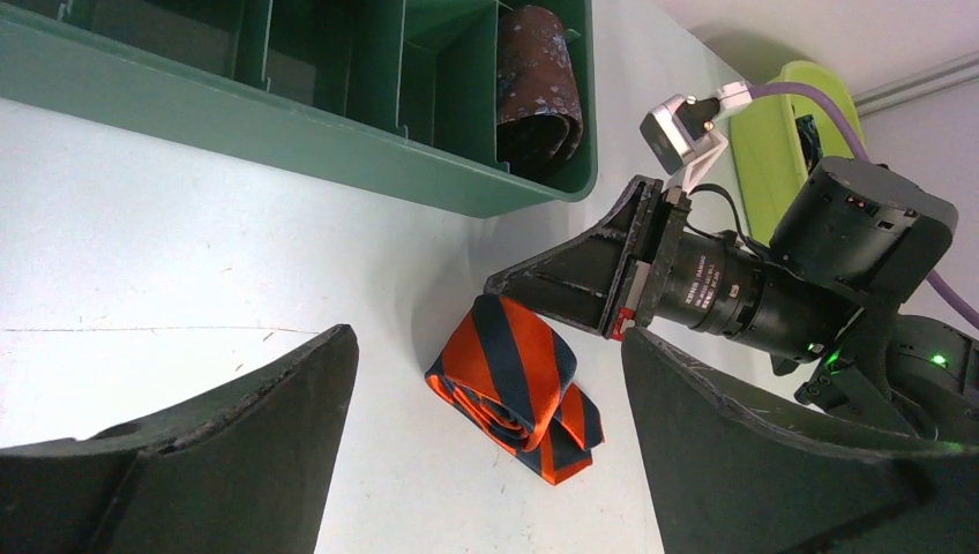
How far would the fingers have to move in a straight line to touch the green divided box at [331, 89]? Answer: roughly 20.7 centimeters
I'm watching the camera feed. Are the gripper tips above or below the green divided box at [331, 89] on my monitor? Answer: below
